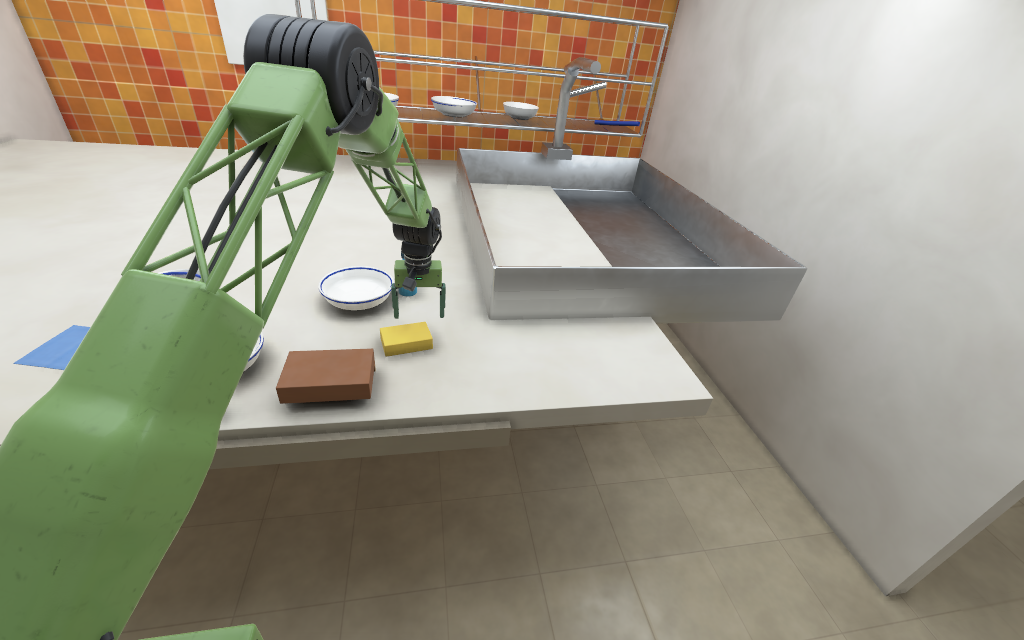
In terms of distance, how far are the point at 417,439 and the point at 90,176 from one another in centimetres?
205.1

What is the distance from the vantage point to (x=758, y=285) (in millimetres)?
1383

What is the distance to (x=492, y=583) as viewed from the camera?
58.59 inches

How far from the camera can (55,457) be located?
32.7 centimetres

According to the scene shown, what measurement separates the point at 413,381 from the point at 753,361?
183.0 centimetres

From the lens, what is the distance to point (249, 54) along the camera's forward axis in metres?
0.503

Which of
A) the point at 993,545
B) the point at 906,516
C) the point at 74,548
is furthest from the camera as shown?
the point at 993,545

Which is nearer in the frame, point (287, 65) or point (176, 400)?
point (176, 400)

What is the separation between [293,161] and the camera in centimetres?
53.5

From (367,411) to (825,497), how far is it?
1.884 meters

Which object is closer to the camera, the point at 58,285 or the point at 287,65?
the point at 287,65

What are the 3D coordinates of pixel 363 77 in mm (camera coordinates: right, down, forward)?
(-184, -300, 546)

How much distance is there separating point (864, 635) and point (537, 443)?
1.278 m

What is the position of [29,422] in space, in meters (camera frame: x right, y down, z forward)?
(-0.369, 0.078, 0.338)

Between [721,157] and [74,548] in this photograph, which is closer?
[74,548]

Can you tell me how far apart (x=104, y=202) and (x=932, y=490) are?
309.1cm

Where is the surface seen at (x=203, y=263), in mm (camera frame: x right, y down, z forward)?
(-284, -52, 406)

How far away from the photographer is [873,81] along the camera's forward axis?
62.16 inches

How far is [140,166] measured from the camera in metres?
2.051

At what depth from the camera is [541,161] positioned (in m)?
2.314

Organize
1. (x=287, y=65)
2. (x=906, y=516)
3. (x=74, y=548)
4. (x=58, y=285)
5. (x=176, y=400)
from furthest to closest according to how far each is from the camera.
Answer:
(x=906, y=516) > (x=58, y=285) > (x=287, y=65) > (x=176, y=400) > (x=74, y=548)

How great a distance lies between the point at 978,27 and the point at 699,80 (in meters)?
1.405

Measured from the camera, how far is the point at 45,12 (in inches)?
88.95
